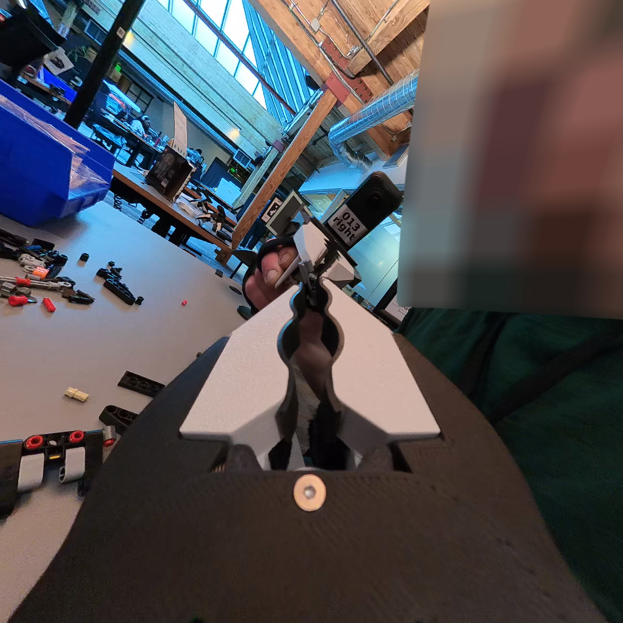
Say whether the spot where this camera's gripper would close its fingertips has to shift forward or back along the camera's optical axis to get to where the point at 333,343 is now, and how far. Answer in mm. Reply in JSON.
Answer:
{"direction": "back", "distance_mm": 51}

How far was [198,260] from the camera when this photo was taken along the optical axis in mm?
629

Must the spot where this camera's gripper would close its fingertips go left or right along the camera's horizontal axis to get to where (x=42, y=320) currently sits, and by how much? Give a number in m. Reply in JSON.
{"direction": "left", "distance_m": 0.211}

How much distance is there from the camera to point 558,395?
208mm

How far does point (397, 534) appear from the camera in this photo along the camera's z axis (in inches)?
1.73

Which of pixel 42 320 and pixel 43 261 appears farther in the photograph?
pixel 43 261

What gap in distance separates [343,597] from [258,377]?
5.0 cm

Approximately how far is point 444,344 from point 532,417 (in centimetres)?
10.1

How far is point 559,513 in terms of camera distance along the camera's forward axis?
17.6 cm

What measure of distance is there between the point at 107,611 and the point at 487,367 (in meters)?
0.30

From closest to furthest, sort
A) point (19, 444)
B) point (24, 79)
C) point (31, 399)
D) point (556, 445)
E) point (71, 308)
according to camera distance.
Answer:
point (19, 444) → point (31, 399) → point (556, 445) → point (71, 308) → point (24, 79)

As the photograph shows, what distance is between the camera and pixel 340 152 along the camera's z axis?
4452 mm

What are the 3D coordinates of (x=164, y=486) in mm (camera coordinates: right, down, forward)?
(-30, 36, 54)

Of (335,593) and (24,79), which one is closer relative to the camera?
(335,593)

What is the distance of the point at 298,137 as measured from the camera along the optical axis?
367.3cm

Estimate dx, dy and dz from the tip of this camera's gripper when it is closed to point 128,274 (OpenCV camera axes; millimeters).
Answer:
(-249, -35, 204)

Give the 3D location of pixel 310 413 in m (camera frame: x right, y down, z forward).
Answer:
(-0.001, 0.142, 0.364)

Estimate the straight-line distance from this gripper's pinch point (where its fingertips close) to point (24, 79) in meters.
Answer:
3.81

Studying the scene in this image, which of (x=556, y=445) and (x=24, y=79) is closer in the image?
(x=556, y=445)

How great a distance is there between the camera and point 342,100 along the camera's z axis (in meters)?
3.68

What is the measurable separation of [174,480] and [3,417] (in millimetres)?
161

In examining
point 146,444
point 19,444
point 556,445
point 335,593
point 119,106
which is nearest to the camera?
point 335,593

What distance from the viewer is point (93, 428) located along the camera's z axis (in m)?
0.16

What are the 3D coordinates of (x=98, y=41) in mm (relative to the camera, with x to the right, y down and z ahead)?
(-3688, -4677, 4525)

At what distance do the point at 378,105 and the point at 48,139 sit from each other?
11.320 ft

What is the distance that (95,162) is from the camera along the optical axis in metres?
0.43

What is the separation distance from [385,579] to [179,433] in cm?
5.0
